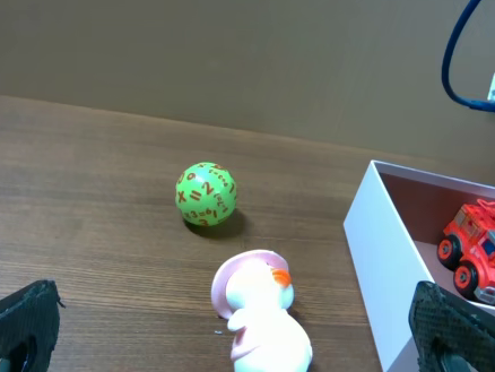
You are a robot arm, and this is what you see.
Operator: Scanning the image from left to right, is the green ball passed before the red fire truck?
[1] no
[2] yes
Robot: [2] yes
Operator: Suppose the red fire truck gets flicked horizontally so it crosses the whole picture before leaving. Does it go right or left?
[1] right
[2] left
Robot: [2] left
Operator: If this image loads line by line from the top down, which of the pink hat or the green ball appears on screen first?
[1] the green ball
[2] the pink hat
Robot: [1] the green ball
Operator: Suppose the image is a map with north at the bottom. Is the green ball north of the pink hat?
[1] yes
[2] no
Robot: [2] no
